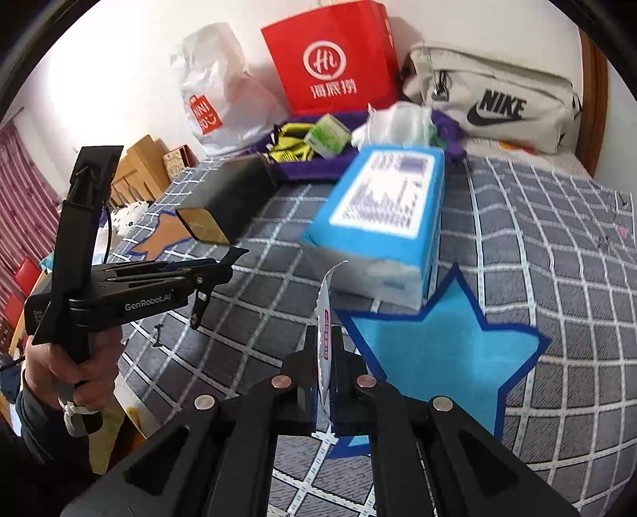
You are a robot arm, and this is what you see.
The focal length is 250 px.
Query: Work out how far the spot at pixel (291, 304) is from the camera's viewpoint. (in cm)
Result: Around 20.8cm
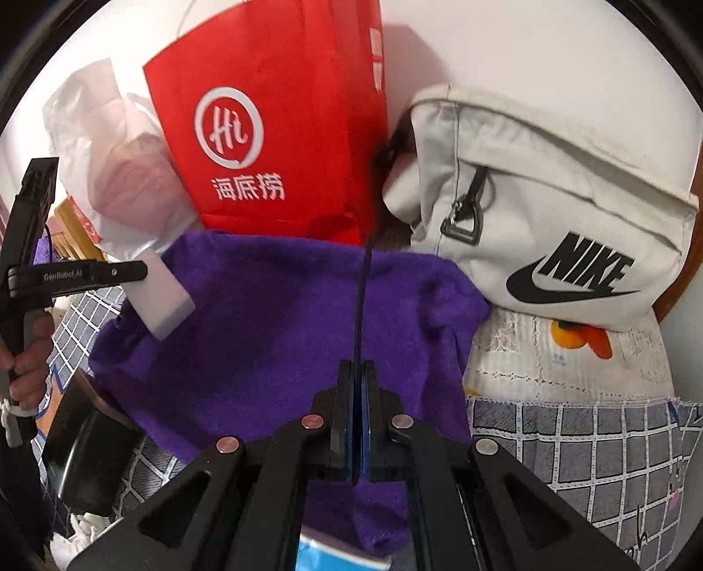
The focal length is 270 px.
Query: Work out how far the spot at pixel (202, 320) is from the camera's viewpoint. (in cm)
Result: Around 24.0cm
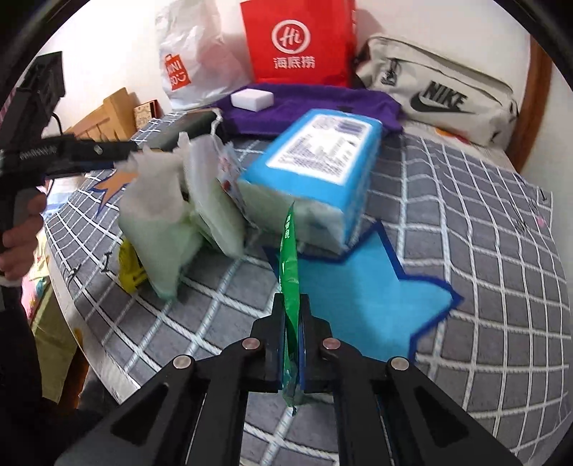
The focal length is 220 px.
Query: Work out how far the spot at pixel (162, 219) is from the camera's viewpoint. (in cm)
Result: Around 15.4cm
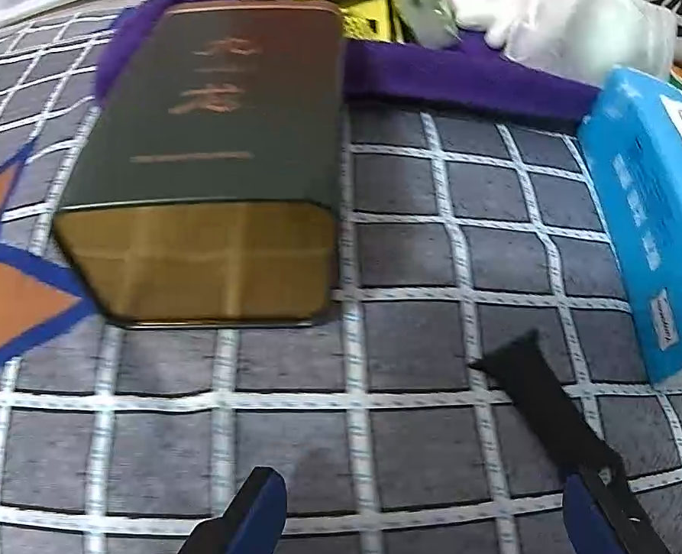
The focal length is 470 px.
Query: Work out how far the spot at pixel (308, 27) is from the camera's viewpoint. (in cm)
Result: Around 15.8cm
